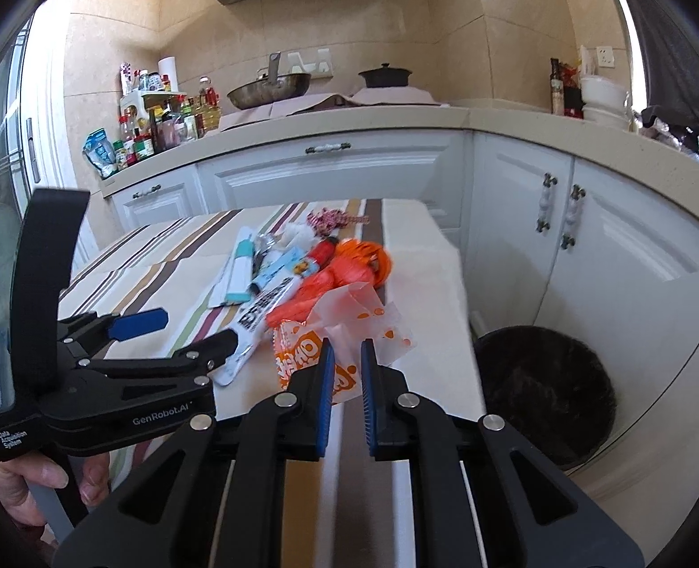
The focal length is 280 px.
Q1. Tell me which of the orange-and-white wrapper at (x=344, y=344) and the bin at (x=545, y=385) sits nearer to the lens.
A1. orange-and-white wrapper

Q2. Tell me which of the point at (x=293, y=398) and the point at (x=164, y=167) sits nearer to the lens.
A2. point at (x=293, y=398)

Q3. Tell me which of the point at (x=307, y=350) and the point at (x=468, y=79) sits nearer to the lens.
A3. point at (x=307, y=350)

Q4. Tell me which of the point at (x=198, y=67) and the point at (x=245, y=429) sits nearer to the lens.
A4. point at (x=245, y=429)

